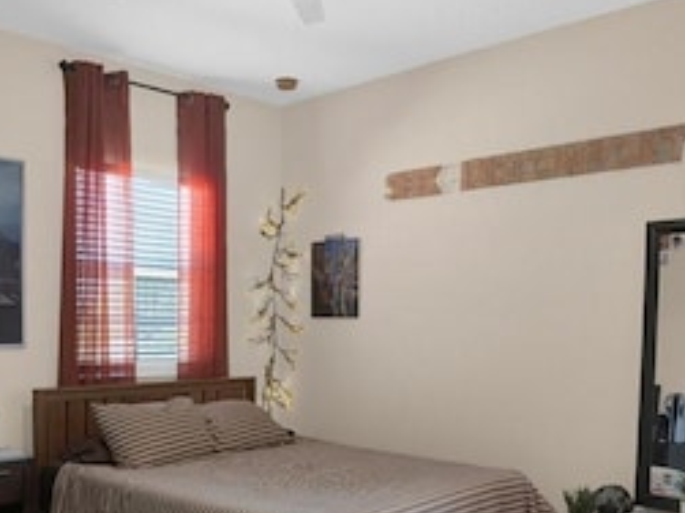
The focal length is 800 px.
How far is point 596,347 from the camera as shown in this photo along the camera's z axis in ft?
14.0

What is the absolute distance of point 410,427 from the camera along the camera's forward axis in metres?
5.11

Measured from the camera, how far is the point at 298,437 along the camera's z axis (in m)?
5.21

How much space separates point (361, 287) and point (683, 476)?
94.5 inches

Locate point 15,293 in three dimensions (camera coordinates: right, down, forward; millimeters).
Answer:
(-1832, 223, 4426)

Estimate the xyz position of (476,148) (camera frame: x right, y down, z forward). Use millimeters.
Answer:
(793, -614, 4882)

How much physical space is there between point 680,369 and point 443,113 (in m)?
2.11

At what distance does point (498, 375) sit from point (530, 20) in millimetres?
1963

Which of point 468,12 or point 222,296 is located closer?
point 468,12

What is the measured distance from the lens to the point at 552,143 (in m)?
4.55

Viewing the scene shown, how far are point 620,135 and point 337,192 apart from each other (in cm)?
203

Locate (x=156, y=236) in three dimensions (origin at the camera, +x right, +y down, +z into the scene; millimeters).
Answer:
(-1194, -108, 5150)

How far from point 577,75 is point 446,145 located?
0.90 meters

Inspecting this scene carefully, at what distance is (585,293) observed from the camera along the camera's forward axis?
171 inches

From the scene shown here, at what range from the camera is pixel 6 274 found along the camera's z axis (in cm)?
441

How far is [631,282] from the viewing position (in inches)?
165

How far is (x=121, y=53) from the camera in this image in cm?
492

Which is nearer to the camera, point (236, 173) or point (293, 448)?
point (293, 448)

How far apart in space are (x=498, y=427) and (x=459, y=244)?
3.70 feet

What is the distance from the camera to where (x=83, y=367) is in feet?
15.3
